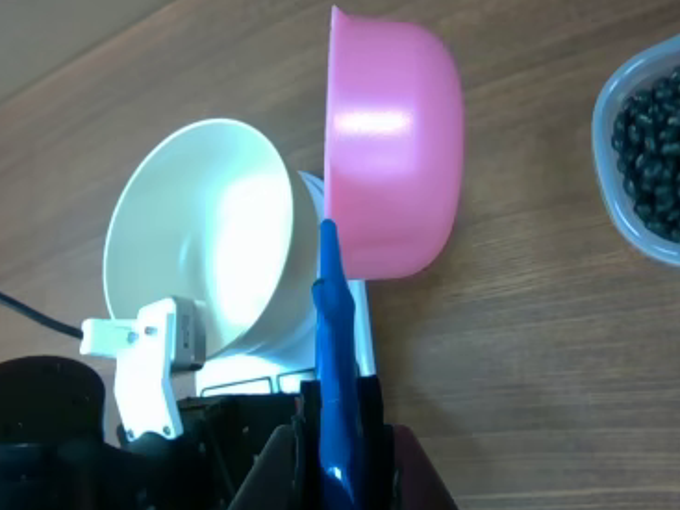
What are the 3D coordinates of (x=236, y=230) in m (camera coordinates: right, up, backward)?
(-0.079, 0.019, -0.459)

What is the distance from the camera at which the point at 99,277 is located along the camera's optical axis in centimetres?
59.8

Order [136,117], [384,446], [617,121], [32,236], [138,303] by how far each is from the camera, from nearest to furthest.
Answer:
[384,446] → [617,121] → [138,303] → [136,117] → [32,236]

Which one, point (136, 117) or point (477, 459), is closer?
point (477, 459)

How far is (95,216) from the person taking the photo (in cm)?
62.2

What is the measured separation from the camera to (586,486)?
339mm

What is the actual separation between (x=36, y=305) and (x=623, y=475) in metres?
0.58

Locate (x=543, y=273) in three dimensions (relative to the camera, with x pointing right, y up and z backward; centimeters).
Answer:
(12.8, -1.1, -37.5)

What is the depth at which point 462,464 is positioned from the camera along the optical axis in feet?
1.24

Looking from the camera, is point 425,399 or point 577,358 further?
point 425,399

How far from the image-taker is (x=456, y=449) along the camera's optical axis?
38.1 cm

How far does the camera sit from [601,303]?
1.161 ft

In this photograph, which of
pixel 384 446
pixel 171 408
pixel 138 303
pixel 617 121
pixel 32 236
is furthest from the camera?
pixel 32 236

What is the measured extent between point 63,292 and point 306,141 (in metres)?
0.31

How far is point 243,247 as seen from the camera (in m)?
0.45

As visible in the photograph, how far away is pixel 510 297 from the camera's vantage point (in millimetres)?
383

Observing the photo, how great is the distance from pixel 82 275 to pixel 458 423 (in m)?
0.42

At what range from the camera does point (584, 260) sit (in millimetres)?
364

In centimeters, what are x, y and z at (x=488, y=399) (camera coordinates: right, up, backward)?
(9.3, -9.0, -37.7)

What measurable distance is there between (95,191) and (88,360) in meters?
0.18

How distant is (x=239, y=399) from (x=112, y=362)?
0.25 metres

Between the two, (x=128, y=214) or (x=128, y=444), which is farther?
(x=128, y=214)

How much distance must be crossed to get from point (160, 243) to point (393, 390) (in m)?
0.21
